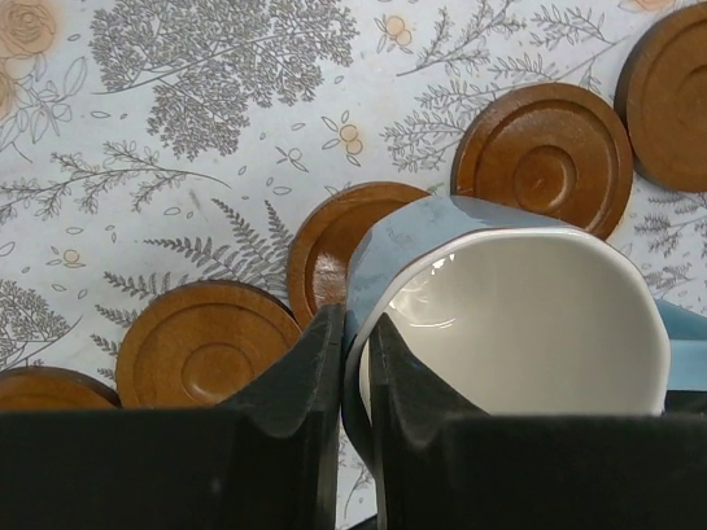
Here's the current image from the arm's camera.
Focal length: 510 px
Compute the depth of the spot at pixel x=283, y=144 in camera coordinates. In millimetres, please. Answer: 274 millimetres.
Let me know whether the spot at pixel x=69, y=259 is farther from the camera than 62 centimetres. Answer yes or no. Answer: No.
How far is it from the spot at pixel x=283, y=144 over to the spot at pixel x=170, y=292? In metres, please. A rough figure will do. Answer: 0.10 metres.
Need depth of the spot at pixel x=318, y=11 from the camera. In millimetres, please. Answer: 260 millimetres.
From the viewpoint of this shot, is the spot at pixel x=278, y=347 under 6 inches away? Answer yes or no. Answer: No.
